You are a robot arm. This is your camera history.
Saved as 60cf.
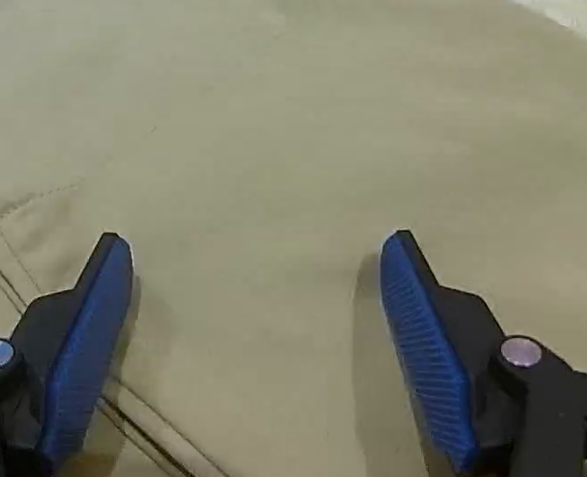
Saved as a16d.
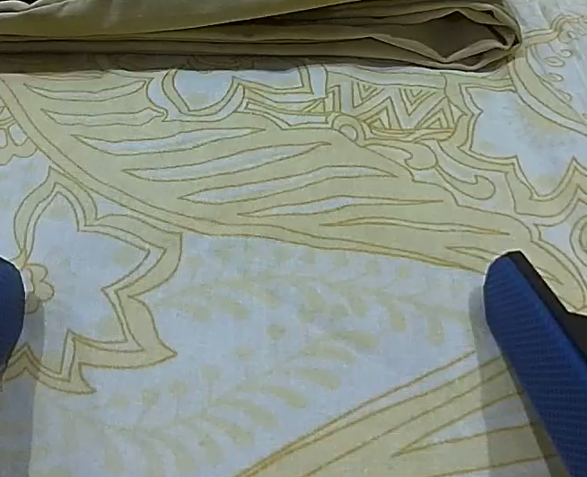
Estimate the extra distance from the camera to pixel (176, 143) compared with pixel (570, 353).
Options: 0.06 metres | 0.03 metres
0.06 metres
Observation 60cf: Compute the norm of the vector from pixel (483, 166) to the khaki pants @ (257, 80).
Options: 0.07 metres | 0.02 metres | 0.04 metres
0.07 metres
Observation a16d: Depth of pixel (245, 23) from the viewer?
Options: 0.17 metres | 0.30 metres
0.17 metres
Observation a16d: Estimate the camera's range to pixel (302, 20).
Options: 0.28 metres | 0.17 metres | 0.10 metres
0.17 metres
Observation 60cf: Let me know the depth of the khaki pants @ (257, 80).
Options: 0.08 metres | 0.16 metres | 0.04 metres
0.16 metres
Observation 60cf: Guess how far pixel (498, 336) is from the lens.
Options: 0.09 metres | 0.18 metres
0.09 metres
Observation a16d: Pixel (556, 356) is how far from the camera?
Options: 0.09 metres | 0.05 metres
0.09 metres
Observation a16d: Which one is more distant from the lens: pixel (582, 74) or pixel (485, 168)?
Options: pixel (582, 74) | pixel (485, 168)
pixel (582, 74)
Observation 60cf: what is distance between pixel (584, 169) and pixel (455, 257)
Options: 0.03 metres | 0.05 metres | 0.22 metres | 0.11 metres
0.05 metres
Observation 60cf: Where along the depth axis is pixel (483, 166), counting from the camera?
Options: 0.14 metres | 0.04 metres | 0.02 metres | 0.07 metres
0.14 metres
